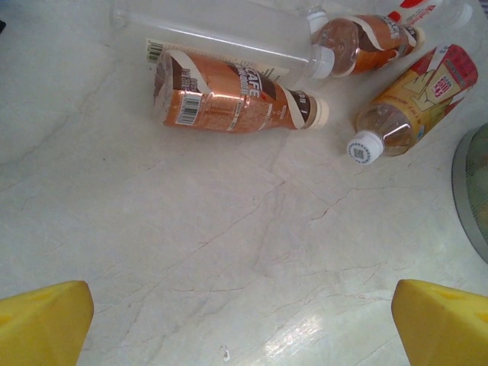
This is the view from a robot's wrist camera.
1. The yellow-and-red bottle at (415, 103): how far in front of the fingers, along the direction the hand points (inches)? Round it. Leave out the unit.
9
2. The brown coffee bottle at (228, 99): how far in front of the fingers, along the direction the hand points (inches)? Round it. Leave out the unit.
6
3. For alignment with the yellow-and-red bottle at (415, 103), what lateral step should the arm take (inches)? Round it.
7 to the right
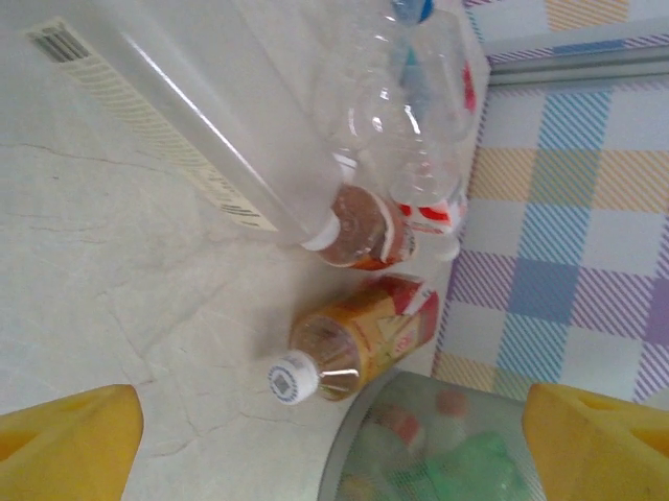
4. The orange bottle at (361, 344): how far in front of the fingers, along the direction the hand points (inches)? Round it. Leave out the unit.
6
